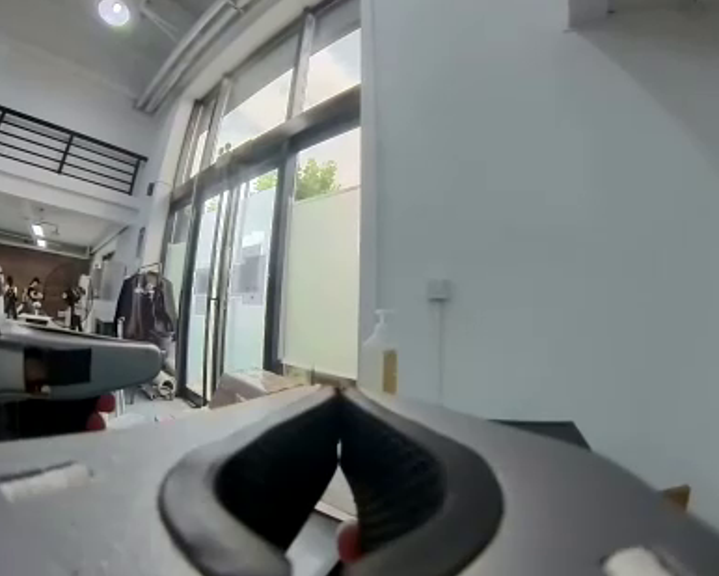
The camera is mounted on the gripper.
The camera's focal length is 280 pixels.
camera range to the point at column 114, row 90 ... 3.4 metres
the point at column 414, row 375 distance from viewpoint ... 1.1 metres
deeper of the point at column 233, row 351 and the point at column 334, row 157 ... The point at column 233, row 351
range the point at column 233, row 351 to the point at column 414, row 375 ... 1.8 metres
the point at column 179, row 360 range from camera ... 2.8 metres
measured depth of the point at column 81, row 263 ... 5.5 metres
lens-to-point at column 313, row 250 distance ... 1.9 metres
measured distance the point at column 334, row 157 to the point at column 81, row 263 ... 8.1 metres
